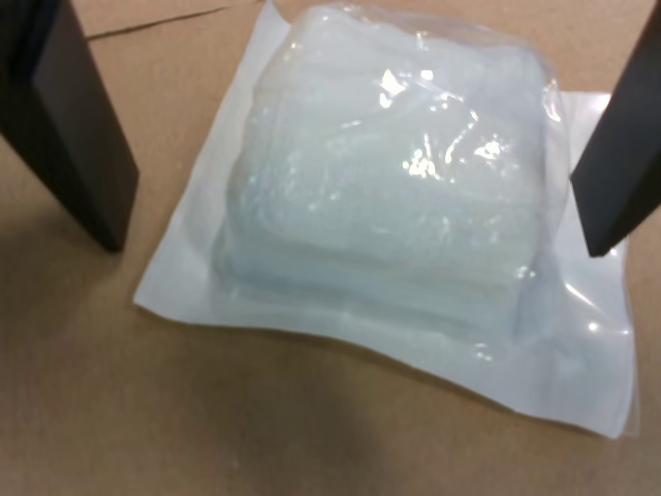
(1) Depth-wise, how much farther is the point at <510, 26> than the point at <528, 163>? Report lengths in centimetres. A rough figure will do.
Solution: 6 cm.
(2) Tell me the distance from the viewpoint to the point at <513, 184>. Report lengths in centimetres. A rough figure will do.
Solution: 10 cm.
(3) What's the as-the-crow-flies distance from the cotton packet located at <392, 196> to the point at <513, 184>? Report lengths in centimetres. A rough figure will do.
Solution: 2 cm.
